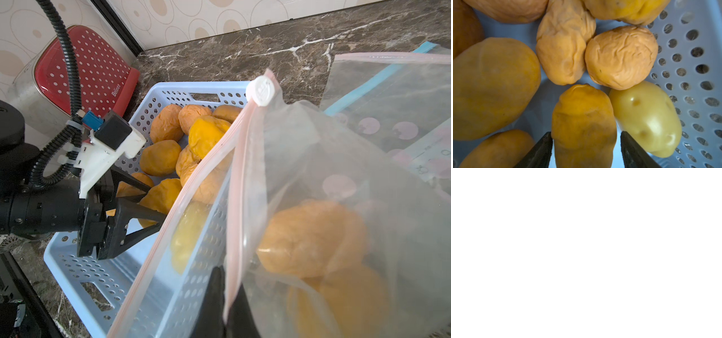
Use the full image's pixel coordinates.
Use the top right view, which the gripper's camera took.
Operator: For the yellow-green potato @ (645, 119), give the up-or-down offset from the gripper's boresight in the wrist image. Give it in cm. Positive means up.
Robot: +1.7
Operator: Figure out whether the yellow-green potato @ (645, 119) lies left or right of the hand.
Robot: right
Operator: Looking through the wrist camera, do I go up or down to face the orange potato @ (584, 116) head-on?
Robot: up
